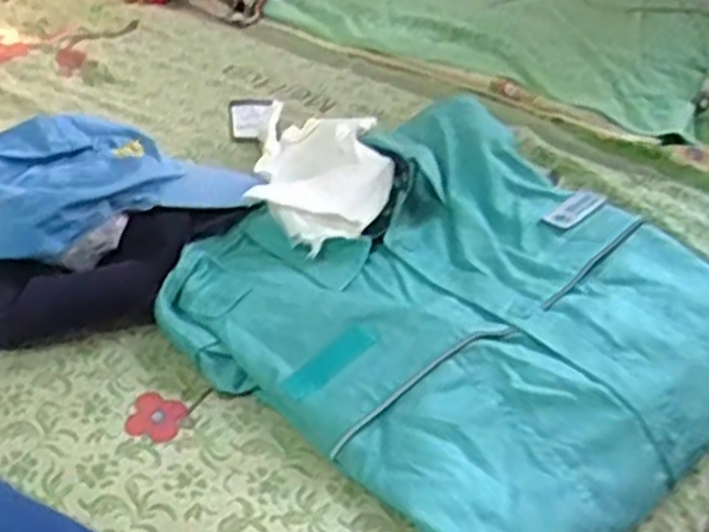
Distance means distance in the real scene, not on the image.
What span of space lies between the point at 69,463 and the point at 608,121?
669 mm

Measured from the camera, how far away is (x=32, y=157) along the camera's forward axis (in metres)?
0.672

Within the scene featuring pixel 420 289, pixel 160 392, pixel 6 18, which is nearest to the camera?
pixel 160 392

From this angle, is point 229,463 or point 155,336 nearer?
point 229,463

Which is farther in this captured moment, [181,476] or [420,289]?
[420,289]

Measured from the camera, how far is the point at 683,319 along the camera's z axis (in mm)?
598

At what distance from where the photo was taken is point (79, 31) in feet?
3.460

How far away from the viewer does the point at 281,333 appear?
0.560 metres

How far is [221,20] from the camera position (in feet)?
3.744

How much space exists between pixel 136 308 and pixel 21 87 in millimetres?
483

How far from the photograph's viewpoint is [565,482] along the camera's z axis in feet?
1.609

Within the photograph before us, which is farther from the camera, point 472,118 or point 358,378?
point 472,118

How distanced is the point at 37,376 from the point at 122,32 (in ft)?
2.157

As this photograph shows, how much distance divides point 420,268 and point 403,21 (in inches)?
21.38

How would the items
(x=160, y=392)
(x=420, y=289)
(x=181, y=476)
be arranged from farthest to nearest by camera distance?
(x=420, y=289)
(x=160, y=392)
(x=181, y=476)

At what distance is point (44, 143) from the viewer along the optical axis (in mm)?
677

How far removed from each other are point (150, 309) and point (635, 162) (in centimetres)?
52.1

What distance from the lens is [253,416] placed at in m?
0.541

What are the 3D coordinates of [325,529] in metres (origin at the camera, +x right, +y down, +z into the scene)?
(-0.017, 0.152, 0.474)

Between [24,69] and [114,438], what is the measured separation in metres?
0.626

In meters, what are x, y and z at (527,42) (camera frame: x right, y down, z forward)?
(0.208, -0.269, 0.997)

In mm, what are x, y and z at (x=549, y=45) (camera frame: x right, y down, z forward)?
(233, -264, 990)

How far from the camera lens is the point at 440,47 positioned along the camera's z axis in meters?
1.030
